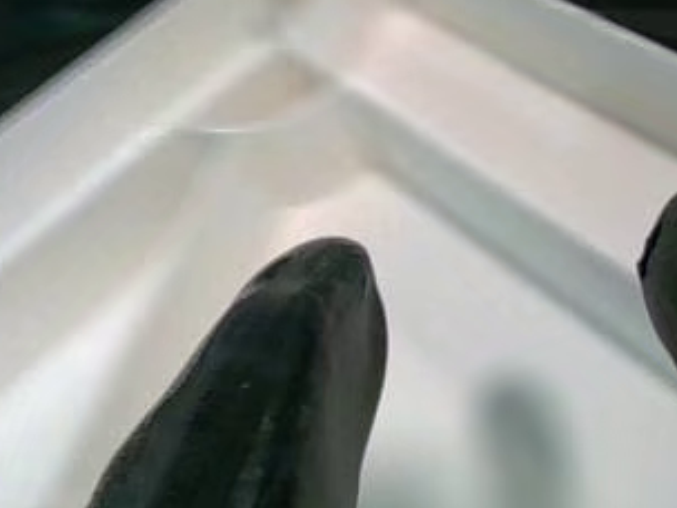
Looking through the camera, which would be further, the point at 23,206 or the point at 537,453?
the point at 23,206

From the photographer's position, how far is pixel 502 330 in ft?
0.685

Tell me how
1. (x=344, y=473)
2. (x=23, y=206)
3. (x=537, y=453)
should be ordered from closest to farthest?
1. (x=344, y=473)
2. (x=537, y=453)
3. (x=23, y=206)

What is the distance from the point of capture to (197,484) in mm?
65

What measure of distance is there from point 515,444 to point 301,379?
0.130 m

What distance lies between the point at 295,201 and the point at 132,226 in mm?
43

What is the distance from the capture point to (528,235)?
213 mm

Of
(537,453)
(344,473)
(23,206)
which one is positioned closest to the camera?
(344,473)

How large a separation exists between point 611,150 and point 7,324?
15.9 centimetres

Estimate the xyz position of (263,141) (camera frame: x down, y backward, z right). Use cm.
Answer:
(-3.1, -24.9, -2.0)

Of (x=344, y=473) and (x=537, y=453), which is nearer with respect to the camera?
(x=344, y=473)

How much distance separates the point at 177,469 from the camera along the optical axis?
6.7cm

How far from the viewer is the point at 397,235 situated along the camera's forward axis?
0.234 m

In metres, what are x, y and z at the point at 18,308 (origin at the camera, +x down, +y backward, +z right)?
(0.013, -0.247, -0.081)

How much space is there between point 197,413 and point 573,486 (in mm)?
131

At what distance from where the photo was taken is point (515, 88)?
0.235 meters

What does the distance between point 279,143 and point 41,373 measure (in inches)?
3.27

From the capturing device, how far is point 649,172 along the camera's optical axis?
0.679 feet

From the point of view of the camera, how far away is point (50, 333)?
0.244m

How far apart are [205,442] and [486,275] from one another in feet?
0.515

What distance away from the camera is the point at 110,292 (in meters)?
0.245

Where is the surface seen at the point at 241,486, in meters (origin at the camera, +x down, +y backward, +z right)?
(0.015, -0.064, -0.006)
